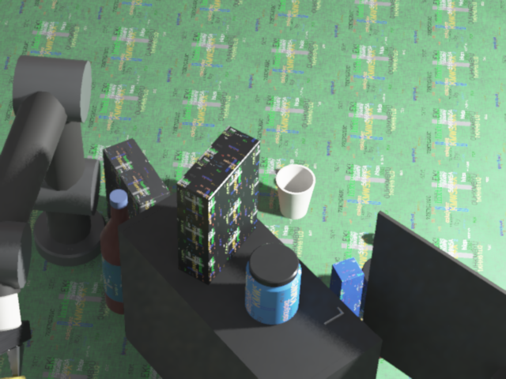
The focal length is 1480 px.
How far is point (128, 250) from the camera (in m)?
2.50
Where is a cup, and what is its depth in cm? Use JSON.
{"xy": [295, 190], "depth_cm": 294.7}
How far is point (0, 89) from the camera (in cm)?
314.1
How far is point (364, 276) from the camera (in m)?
2.72
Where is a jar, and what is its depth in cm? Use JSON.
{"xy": [273, 283], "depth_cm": 229.3}
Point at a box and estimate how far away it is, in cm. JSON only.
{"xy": [217, 204], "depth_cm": 229.9}
